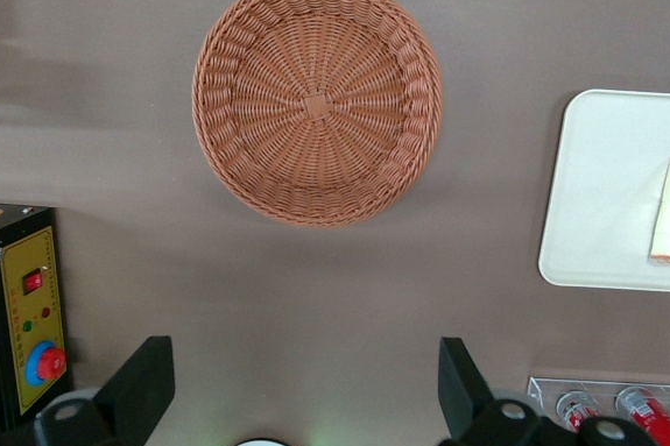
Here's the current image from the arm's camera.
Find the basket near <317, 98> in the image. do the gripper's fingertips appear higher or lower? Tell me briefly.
The gripper's fingertips are lower in the image.
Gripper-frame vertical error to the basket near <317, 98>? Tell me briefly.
Nudge it 11.0cm up.
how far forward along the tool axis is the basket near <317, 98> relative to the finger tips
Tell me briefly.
42.7cm forward.
